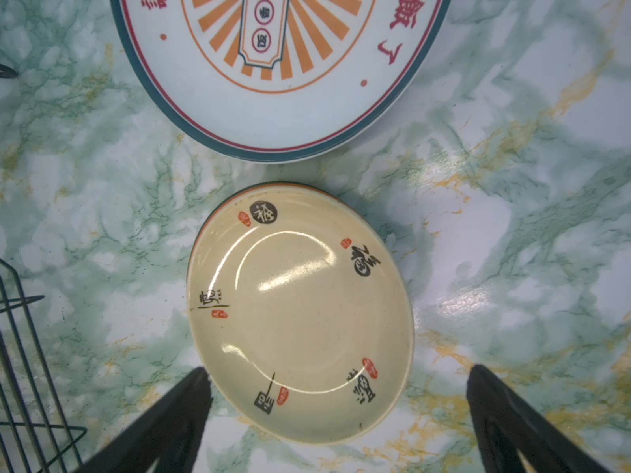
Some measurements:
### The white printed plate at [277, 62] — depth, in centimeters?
It's about 14.4 centimeters away.

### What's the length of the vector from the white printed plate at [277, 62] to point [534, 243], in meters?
0.178 meters or so.

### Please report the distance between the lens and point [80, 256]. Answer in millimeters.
Roughly 254 millimeters.

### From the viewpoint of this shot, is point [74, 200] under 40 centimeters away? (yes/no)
Yes.

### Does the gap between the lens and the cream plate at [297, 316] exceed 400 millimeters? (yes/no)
No.

